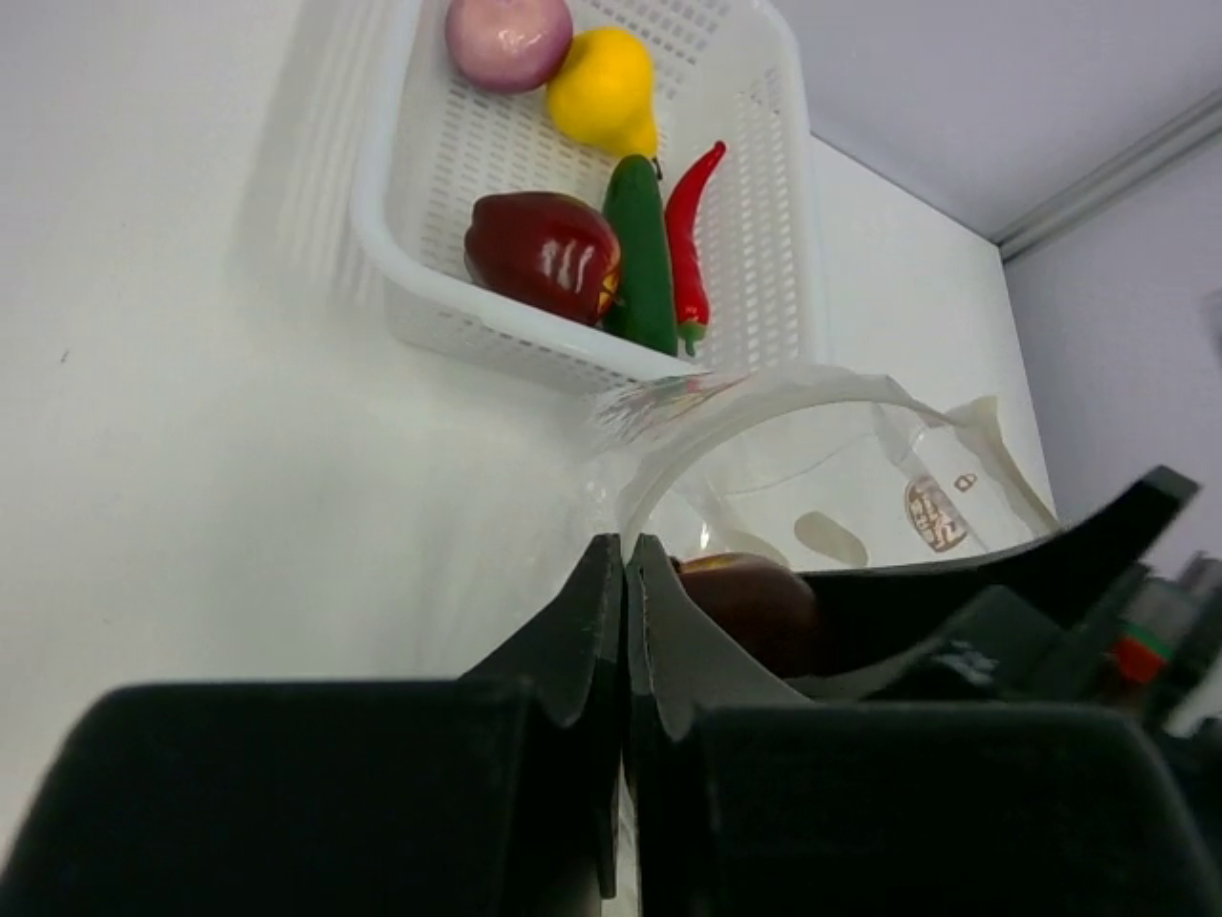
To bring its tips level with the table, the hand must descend 23.5 cm.
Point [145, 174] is 0.0 cm above the table.
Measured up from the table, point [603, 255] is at 7.5 cm.
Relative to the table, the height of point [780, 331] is 8.0 cm.
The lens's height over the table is 35.9 cm.
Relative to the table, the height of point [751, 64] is 7.9 cm.
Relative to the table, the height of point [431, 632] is 0.0 cm.
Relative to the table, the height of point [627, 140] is 3.3 cm.
